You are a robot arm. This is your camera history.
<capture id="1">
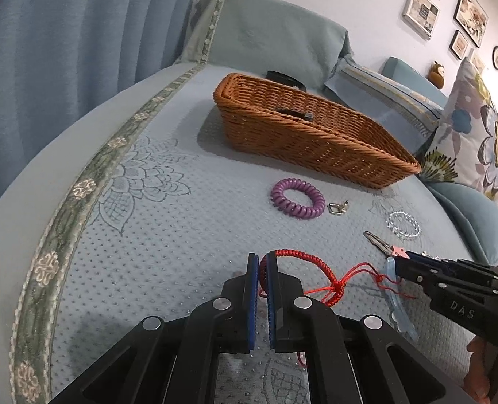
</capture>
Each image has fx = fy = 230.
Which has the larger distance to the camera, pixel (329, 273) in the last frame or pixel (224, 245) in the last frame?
pixel (224, 245) in the last frame
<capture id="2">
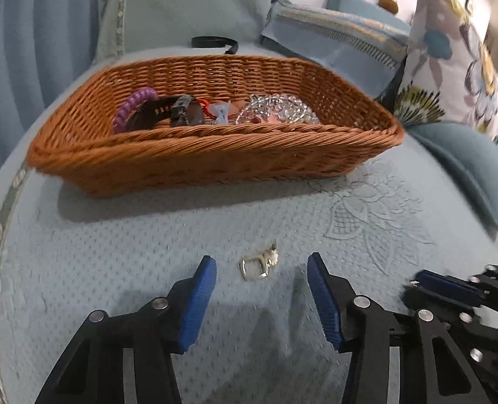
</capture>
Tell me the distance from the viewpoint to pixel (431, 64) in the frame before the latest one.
about 102.5 cm
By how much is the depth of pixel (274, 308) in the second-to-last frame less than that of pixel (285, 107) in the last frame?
11.0 cm
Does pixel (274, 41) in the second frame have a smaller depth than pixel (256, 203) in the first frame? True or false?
false
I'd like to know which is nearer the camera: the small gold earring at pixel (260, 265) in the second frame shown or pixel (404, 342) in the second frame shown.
pixel (404, 342) in the second frame shown
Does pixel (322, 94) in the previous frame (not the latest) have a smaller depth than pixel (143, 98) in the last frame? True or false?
false
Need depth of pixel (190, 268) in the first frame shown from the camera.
about 13.8 cm
